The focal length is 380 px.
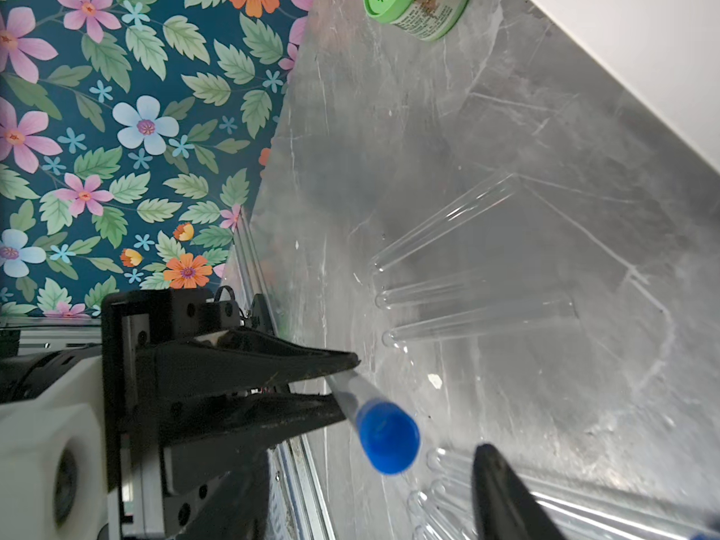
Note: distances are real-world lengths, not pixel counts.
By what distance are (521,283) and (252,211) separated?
0.56m

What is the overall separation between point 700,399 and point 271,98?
2.087 ft

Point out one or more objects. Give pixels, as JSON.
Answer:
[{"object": "held stopper", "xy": [388, 437]}]

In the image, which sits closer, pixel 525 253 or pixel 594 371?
pixel 594 371

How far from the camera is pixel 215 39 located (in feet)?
1.82

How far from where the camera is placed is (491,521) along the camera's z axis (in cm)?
7.6

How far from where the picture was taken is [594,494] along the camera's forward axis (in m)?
0.17

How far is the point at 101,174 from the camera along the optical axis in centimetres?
61.7

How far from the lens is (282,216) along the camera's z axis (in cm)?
52.6

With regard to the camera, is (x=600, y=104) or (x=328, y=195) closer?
(x=600, y=104)

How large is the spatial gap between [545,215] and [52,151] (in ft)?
2.29

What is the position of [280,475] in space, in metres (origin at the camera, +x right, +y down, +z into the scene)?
(-0.091, 0.219, 0.449)

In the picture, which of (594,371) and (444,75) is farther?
(444,75)

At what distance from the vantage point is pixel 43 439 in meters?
0.09

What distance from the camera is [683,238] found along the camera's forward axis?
0.500 feet

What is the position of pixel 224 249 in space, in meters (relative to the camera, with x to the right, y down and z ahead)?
(-0.273, -0.041, 0.770)

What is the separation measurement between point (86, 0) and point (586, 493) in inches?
27.58

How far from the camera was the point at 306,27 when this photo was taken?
524mm
